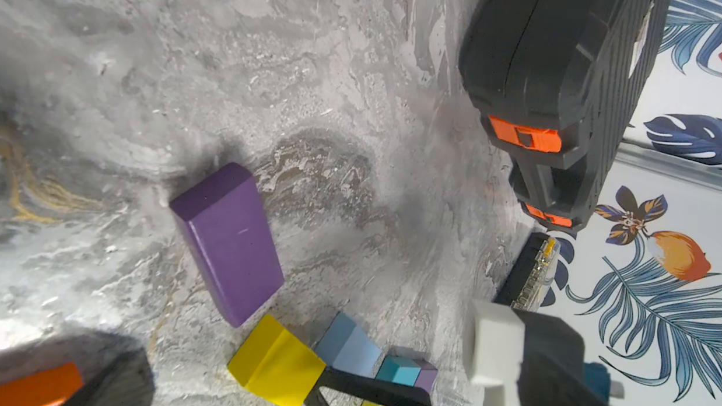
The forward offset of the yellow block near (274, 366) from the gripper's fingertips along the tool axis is 6.7 centimetres.
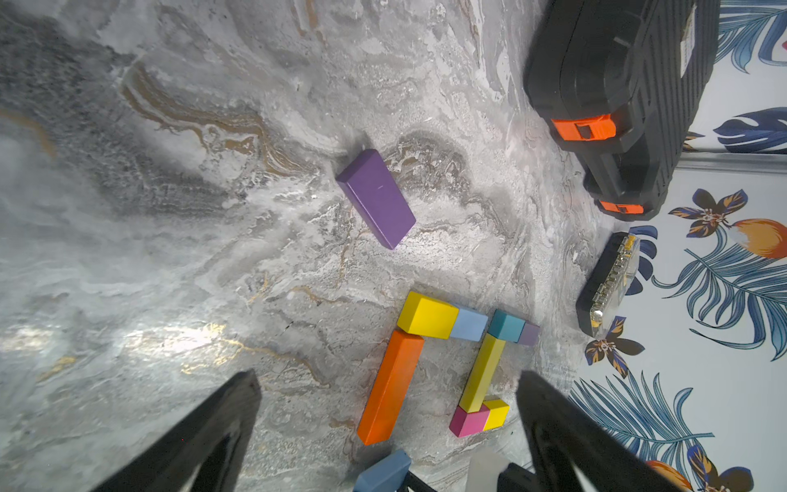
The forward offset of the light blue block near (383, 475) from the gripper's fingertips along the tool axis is 6.5 centimetres.
